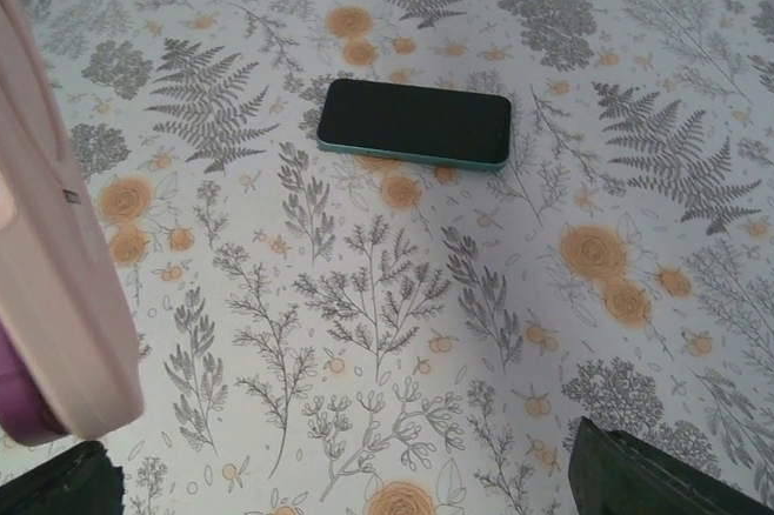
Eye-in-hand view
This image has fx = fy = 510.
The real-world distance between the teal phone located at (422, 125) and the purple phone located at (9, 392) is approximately 357 mm.
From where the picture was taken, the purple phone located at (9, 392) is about 82 mm away.
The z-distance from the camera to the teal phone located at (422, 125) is 389 mm.
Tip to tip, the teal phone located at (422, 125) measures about 145 mm.
